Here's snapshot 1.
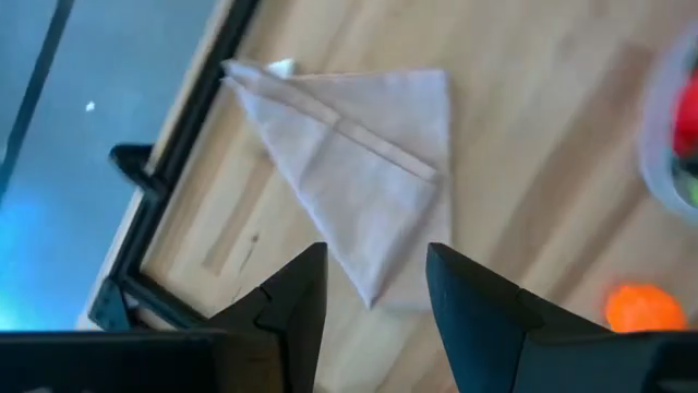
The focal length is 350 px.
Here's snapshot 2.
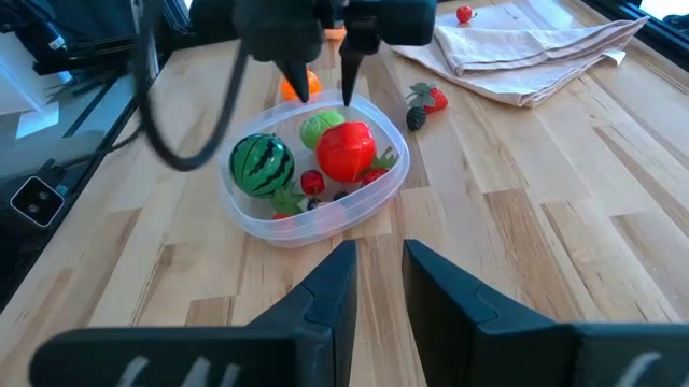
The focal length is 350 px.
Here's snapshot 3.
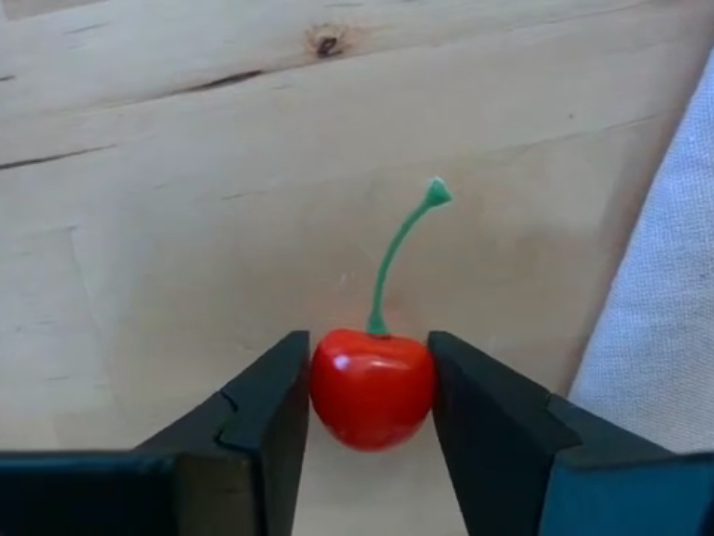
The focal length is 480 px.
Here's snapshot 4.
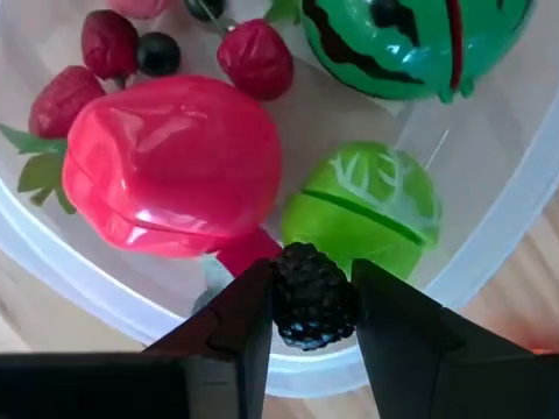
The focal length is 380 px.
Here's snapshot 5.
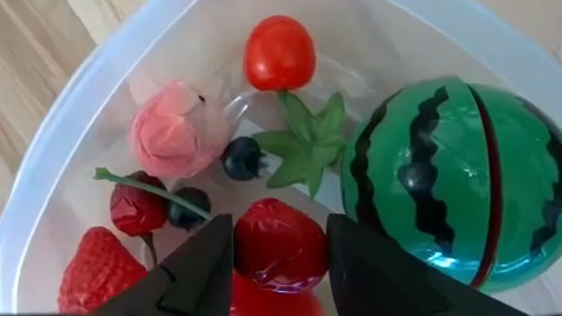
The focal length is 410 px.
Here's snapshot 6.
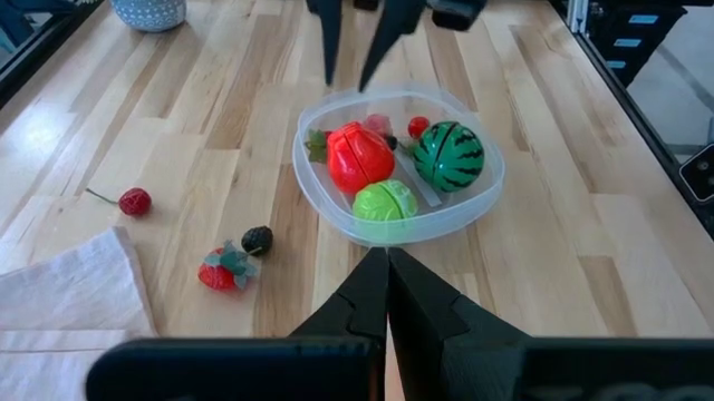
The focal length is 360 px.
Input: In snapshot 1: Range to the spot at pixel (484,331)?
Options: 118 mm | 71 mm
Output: 71 mm
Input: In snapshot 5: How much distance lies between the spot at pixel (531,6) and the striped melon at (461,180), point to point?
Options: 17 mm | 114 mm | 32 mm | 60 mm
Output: 114 mm
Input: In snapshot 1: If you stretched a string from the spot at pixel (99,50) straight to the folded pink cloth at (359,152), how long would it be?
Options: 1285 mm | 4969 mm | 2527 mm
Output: 1285 mm
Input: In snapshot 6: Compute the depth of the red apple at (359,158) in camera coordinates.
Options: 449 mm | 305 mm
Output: 305 mm
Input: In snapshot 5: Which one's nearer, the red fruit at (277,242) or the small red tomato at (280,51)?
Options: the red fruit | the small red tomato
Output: the red fruit
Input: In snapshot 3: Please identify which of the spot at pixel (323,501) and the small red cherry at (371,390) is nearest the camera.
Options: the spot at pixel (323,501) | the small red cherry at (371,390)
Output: the small red cherry at (371,390)
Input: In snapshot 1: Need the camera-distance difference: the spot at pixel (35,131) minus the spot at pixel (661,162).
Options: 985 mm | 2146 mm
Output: 985 mm
